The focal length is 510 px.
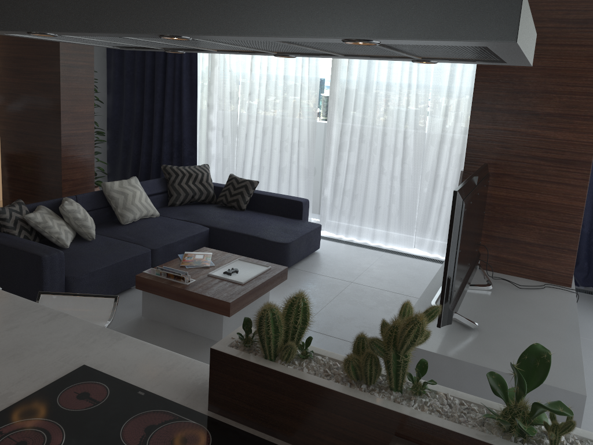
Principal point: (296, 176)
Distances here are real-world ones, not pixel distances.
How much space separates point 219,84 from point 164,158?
131cm

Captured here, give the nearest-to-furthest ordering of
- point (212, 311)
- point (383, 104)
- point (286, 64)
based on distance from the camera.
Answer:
1. point (212, 311)
2. point (383, 104)
3. point (286, 64)

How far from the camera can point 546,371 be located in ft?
3.93

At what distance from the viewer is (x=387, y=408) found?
127cm

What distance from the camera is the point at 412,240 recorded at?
567cm

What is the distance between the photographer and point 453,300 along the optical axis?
8.77ft

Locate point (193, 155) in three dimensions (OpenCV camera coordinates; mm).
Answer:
(-1379, -285, 6861)

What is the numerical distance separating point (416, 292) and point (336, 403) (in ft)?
11.1

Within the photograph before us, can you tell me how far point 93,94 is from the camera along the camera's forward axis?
5.88 metres

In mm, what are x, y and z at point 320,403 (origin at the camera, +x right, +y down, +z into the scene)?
(64, 599, 1353)

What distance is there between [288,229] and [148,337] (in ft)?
6.55

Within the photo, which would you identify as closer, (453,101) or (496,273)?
(496,273)

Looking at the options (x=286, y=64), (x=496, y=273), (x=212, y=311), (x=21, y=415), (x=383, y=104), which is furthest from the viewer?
(x=286, y=64)

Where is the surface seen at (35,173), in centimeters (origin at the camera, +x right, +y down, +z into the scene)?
(-298, -4, 584)

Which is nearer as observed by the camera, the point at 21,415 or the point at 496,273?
the point at 21,415

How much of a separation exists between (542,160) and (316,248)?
2.56 meters

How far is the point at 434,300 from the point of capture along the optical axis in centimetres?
307

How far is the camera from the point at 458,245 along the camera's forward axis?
2530 millimetres

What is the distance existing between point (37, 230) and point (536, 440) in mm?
3829

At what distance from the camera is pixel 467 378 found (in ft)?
7.96

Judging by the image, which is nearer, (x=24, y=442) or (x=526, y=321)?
(x=24, y=442)

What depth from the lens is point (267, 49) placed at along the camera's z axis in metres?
1.06

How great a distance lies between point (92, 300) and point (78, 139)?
151 inches
